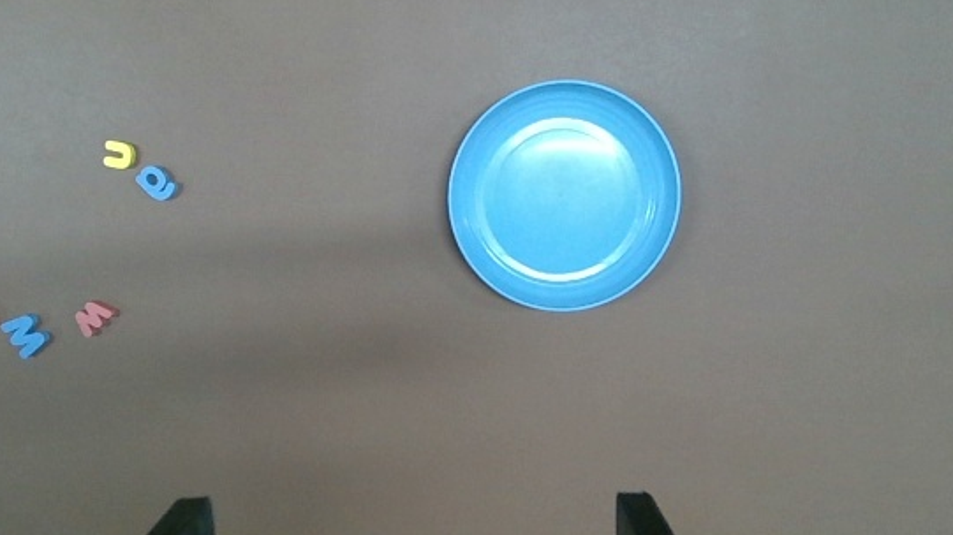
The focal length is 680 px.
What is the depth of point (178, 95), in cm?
59.8
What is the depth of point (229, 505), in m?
0.664
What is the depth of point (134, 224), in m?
0.619
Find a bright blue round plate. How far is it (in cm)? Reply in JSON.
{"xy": [566, 178], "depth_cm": 59.4}
